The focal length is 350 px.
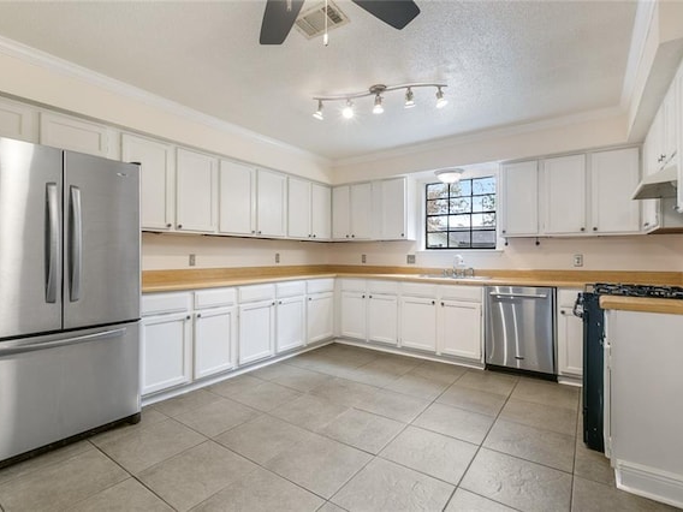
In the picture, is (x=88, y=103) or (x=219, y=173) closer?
(x=88, y=103)

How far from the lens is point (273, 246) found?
4.71 meters

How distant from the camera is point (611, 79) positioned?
9.20 feet

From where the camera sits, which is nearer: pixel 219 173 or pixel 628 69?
pixel 628 69

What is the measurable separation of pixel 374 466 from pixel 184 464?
43.5 inches

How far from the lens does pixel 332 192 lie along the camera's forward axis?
5.31 m

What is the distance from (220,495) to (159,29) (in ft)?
8.98

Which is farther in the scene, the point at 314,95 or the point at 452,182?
the point at 452,182

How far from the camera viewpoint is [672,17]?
5.87ft

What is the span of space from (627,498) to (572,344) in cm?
174

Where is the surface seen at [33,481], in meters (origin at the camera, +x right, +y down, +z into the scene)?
(-1.67, 1.22, 1.87)

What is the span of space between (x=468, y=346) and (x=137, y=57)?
155 inches

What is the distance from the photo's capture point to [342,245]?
5547 millimetres

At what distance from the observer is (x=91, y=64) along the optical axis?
2.58 metres

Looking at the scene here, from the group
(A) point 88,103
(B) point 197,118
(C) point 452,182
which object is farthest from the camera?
(C) point 452,182

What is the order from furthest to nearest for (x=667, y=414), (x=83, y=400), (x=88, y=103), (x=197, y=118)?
(x=197, y=118), (x=88, y=103), (x=83, y=400), (x=667, y=414)

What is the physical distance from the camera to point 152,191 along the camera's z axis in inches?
122

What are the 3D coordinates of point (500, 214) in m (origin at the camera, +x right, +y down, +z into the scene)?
(1.84, -0.48, 4.05)

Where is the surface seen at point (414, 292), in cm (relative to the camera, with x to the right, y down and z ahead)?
(86, 44, 415)

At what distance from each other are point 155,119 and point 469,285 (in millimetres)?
3479

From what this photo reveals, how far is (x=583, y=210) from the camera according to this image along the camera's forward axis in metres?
3.53

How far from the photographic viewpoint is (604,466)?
2.01 meters

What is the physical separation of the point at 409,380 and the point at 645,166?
290 cm
